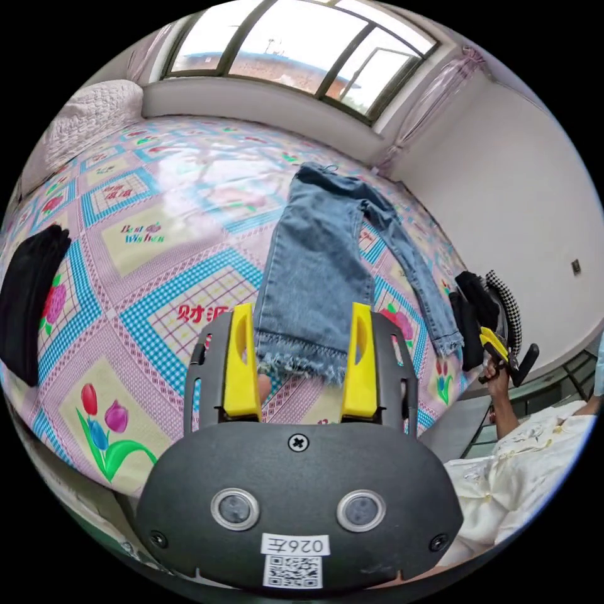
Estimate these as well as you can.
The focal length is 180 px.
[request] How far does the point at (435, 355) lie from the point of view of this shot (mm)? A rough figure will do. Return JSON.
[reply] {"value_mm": 449}
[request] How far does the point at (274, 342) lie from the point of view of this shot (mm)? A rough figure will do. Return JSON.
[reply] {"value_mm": 273}
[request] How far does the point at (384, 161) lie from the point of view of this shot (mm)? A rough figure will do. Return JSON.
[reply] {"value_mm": 1352}
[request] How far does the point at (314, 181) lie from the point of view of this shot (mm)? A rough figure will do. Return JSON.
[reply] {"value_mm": 579}
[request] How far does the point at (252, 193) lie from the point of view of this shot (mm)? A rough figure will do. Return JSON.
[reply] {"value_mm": 451}
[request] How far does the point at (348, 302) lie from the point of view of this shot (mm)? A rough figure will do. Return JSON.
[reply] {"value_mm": 376}
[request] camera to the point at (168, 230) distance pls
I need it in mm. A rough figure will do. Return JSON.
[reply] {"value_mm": 283}
